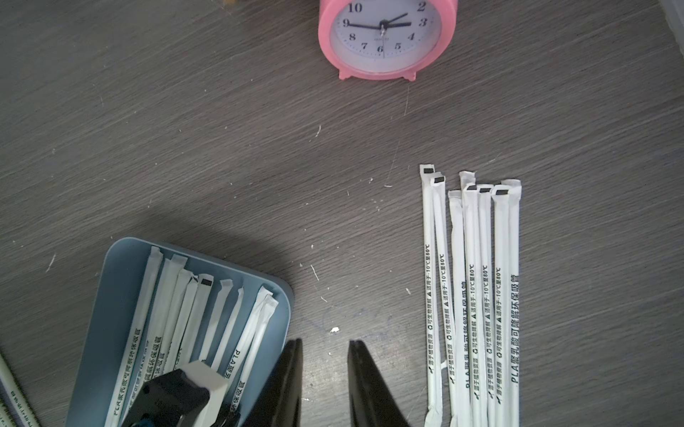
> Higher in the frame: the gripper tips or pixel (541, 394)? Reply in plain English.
The gripper tips are higher in the frame.
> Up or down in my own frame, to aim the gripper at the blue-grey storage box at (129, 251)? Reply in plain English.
Go down.
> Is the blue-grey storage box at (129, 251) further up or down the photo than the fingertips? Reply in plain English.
In the photo, the blue-grey storage box at (129, 251) appears further up.
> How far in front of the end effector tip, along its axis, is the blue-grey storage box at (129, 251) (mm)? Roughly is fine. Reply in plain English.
130 millimetres.
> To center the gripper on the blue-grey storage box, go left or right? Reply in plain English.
Left!
